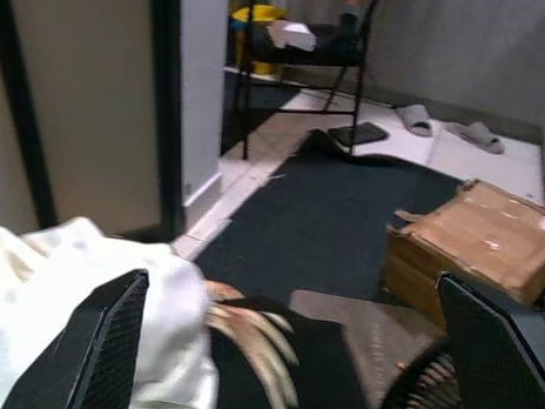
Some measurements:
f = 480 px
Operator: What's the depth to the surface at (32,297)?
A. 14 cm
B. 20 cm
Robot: B. 20 cm
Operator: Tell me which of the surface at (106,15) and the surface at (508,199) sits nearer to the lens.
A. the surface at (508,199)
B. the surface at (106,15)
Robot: B. the surface at (106,15)
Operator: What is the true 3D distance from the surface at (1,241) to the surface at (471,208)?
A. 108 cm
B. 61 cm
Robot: A. 108 cm
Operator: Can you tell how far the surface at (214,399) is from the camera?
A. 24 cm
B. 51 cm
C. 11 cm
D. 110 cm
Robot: A. 24 cm
